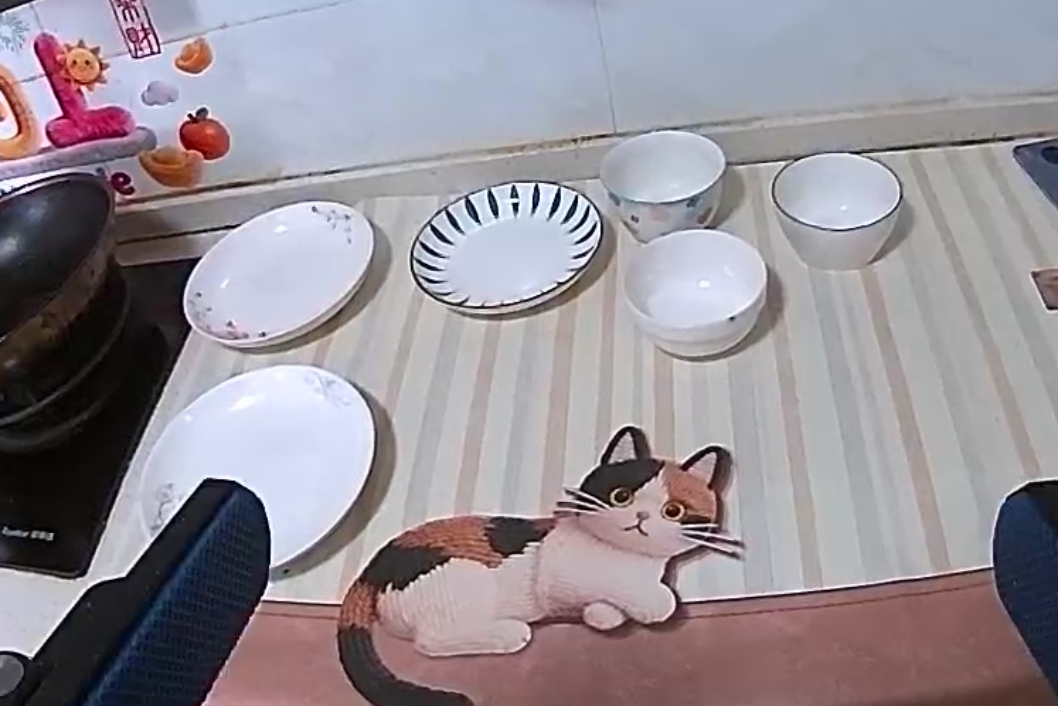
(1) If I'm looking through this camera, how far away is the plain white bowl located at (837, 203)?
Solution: Along the camera's viewing axis, the plain white bowl located at (837, 203) is 766 mm out.
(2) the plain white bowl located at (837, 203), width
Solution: The true width of the plain white bowl located at (837, 203) is 105 mm.
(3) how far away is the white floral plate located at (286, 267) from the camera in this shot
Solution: The range from the camera to the white floral plate located at (286, 267) is 859 mm.
